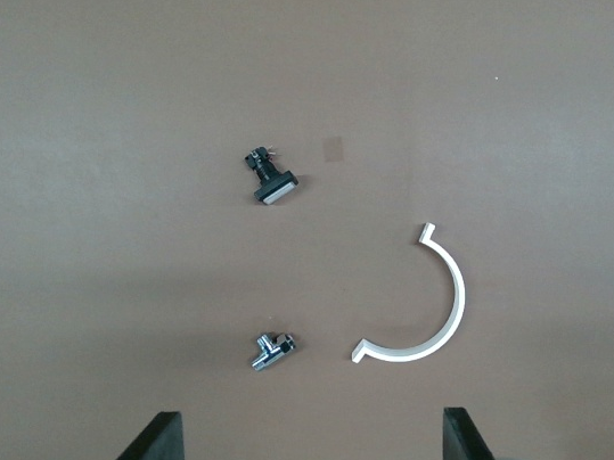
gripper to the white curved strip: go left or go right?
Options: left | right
right

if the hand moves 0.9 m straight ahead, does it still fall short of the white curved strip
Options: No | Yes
No

